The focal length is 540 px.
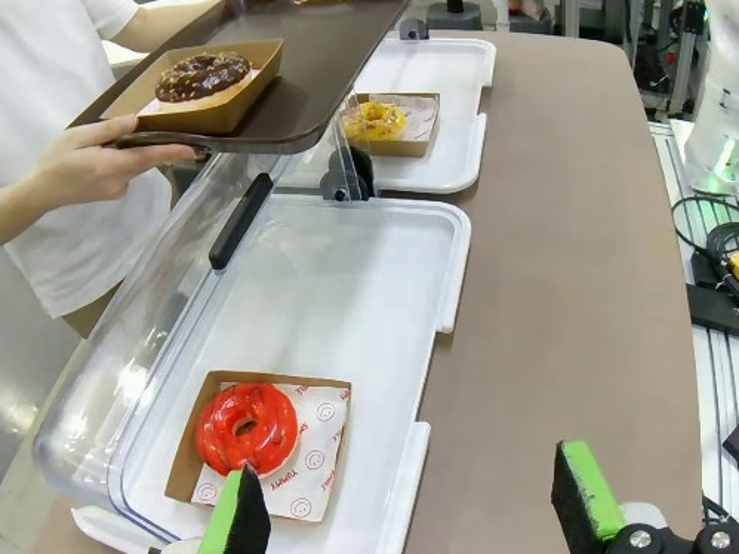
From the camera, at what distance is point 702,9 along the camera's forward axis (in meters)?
1.78

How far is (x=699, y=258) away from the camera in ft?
2.34

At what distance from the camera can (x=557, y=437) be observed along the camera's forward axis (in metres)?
0.43

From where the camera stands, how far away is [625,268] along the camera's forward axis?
0.55m

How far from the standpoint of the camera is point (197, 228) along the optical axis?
38.8 centimetres

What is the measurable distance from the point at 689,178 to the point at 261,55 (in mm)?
792

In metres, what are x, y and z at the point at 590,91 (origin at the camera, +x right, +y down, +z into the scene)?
(0.370, -0.316, 0.817)

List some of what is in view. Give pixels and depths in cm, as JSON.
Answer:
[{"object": "red donut", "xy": [243, 425], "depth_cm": 44.5}]

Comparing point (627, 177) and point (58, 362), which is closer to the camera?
point (627, 177)

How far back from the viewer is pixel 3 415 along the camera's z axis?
1.56 metres

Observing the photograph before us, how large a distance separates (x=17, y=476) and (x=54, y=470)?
1499mm

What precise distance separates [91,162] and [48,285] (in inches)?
16.17

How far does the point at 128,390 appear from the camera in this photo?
0.998ft

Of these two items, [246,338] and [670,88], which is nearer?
[246,338]

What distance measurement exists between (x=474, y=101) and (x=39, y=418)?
166.1cm

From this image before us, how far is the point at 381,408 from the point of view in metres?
0.47

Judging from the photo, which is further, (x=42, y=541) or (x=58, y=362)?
(x=58, y=362)

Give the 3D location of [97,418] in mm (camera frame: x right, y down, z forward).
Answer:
(-175, 89, 305)
